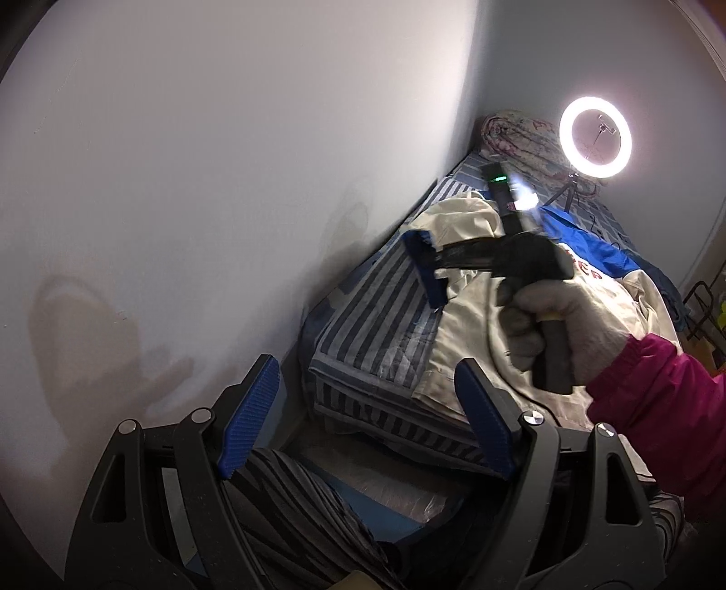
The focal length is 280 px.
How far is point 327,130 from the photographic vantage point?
24.7 centimetres

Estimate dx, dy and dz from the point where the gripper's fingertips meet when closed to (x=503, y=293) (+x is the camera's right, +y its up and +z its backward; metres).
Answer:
(0.115, 0.031, -0.077)

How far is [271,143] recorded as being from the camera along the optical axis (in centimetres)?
19.1

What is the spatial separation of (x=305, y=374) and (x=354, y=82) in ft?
1.23

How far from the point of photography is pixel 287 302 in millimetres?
323

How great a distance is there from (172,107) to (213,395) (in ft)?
0.87

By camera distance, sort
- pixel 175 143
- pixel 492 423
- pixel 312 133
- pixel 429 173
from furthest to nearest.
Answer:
pixel 429 173
pixel 312 133
pixel 175 143
pixel 492 423

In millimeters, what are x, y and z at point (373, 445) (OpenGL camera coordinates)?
(26, -348, -556)

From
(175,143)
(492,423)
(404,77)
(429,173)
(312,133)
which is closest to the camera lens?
(492,423)

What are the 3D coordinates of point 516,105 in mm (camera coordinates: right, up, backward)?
(963, 1147, -1276)

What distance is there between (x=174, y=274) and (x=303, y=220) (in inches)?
6.08

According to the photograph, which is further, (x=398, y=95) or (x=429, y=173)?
(x=429, y=173)

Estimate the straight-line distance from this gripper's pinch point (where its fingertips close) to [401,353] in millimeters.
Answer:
229

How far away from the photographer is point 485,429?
0.08 meters

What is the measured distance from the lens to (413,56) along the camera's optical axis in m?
0.32

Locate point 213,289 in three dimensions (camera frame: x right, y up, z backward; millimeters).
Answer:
(-120, -1, -204)

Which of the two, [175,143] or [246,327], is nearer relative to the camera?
[175,143]

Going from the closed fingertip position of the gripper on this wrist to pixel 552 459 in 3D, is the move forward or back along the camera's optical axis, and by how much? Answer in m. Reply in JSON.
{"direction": "back", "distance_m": 0.080}

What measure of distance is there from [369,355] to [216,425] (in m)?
0.27

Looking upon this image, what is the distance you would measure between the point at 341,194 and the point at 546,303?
26.1 centimetres

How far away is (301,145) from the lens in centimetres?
22.4

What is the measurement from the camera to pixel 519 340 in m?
0.19

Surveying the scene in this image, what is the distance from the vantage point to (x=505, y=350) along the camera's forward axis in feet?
1.19

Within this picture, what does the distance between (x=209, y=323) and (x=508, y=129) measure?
5.125 ft

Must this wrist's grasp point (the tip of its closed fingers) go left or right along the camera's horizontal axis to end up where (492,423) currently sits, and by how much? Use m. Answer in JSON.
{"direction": "right", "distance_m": 0.042}

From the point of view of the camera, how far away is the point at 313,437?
1.824 feet

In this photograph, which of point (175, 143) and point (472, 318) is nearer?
point (175, 143)
